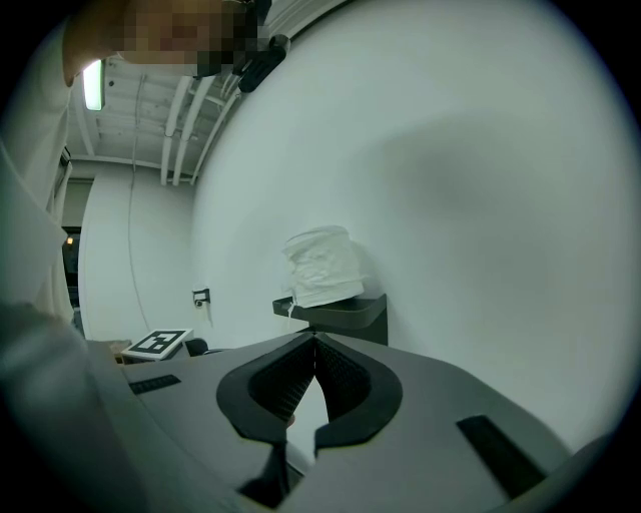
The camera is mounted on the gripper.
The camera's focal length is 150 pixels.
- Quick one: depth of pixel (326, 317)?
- The scene depth at pixel (326, 317) is 6.9 inches.
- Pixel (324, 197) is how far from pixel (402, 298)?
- The distance of pixel (402, 298) from pixel (324, 197) is about 8.8 inches.
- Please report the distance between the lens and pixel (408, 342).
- Pixel (408, 342) is at a depth of 7.4 inches.
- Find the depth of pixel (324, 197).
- The depth of pixel (324, 197) is 11.3 inches.
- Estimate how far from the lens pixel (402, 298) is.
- Judging by eye, pixel (402, 298) is 7.8 inches from the camera.
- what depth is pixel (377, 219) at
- In this image, the depth of pixel (377, 219) is roughly 8.8 inches.
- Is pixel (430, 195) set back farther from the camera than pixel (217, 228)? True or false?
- False
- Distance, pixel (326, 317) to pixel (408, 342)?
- The real-world distance between pixel (326, 317) and pixel (408, 342) is approximately 5.3 inches.
